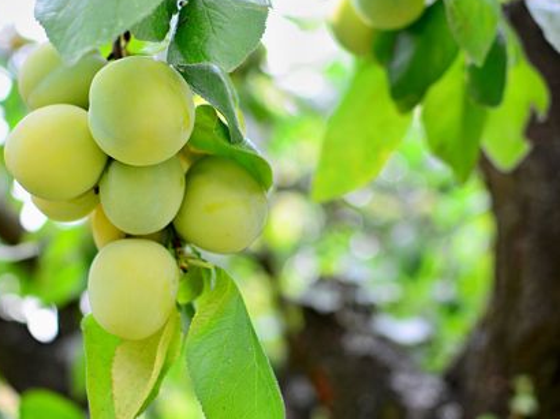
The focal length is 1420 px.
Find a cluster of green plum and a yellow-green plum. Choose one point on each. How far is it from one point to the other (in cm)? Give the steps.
Cluster of green plum: at (127, 178), depth ≈ 49.9 cm
Yellow-green plum: at (141, 111), depth ≈ 48.0 cm
Gap in the image plane ≈ 2.3 cm
Depth gap = 49.9 − 48.0 = 1.9 cm
Distance = √(gap in the image plane² + depth gap²) = √(2.3² + 1.9²) = 3.0 cm
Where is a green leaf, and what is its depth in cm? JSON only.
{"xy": [359, 135], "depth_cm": 73.0}
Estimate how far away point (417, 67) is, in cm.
64.4
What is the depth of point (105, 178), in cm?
50.9
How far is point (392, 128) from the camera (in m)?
0.73
